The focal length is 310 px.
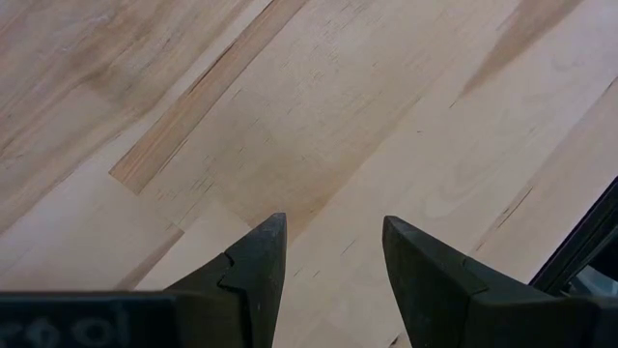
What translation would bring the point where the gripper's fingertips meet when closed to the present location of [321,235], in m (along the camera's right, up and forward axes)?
(-0.005, -0.012, 0.056)

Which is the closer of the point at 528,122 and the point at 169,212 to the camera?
the point at 169,212

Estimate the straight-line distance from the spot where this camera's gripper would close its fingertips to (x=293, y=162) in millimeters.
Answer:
59

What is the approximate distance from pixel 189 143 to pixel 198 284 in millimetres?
100

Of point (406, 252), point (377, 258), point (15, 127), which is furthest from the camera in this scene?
point (377, 258)

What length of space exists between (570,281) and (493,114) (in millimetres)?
126

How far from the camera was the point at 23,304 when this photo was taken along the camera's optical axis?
0.034 meters

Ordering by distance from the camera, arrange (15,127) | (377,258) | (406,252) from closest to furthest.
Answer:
(406,252) → (15,127) → (377,258)

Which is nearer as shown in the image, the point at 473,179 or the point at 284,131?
the point at 284,131

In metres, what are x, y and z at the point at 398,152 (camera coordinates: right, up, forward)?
(0.047, 0.013, 0.170)

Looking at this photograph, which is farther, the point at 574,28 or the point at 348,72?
the point at 574,28

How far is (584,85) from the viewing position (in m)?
0.190

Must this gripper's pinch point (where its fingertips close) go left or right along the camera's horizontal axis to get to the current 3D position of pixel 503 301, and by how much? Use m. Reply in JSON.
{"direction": "right", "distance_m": 0.025}

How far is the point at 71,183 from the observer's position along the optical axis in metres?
0.138

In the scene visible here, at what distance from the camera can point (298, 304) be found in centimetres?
16.7

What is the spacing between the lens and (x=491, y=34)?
174 mm

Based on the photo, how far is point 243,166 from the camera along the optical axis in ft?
0.505

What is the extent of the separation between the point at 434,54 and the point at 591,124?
11.8 centimetres

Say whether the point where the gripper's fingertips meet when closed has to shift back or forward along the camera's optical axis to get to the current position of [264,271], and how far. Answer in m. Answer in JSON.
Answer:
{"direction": "back", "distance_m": 0.036}

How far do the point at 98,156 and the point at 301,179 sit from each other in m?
0.094

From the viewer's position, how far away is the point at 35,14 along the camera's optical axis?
128 millimetres

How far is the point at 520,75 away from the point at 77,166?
0.237m

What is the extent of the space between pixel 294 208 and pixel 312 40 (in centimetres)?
8.4

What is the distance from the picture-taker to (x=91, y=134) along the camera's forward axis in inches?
5.43

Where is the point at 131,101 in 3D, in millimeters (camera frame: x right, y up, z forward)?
(-81, 34, 140)

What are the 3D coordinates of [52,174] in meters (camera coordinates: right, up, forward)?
(-0.114, 0.001, 0.136)

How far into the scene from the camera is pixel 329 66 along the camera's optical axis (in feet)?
0.515
